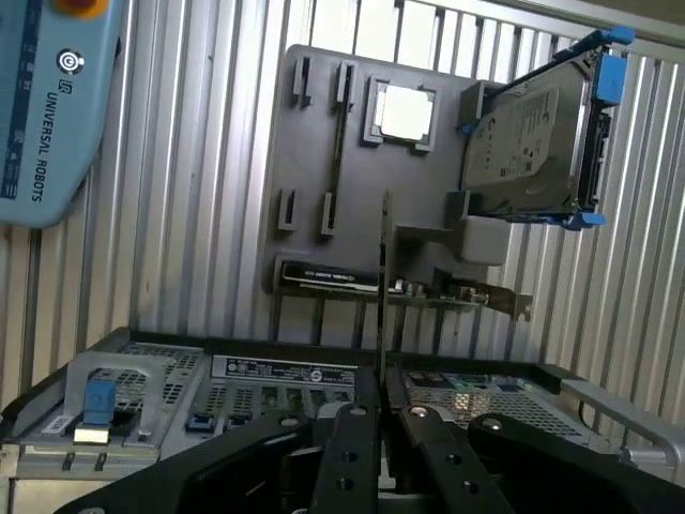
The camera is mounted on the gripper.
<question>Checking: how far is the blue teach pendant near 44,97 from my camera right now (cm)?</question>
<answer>approx. 30 cm</answer>
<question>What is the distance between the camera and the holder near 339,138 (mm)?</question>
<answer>approx. 365 mm</answer>
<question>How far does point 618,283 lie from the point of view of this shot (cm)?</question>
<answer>approx. 45 cm</answer>
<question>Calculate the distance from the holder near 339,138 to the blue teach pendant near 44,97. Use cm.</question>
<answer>approx. 22 cm</answer>
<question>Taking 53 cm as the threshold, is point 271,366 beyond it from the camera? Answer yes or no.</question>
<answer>no</answer>
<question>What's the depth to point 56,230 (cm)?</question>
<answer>approx. 34 cm</answer>
